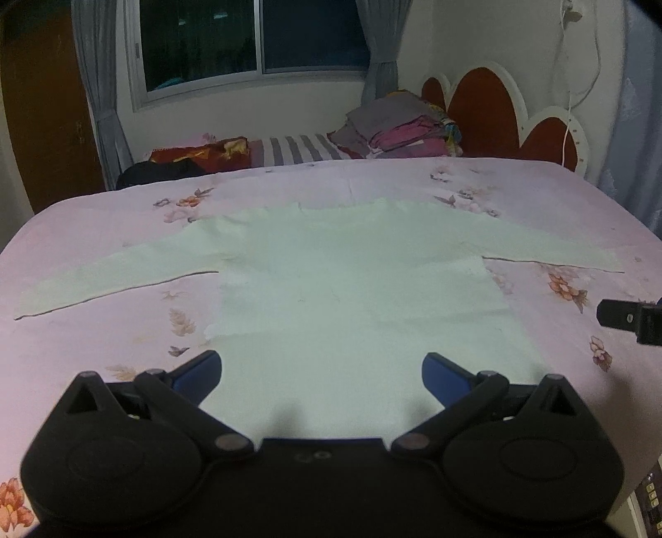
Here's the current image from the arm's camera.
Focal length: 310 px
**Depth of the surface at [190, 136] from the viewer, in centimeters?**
Maybe 174.3 centimeters.

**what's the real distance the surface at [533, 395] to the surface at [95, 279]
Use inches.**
Roughly 20.3 inches in a straight line.

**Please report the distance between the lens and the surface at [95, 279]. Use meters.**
Its depth is about 0.377 meters.

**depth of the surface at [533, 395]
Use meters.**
Somewhere near 0.071 meters.

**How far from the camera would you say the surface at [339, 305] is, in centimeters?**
34.7 centimeters.

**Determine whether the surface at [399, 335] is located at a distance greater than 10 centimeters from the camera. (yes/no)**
yes

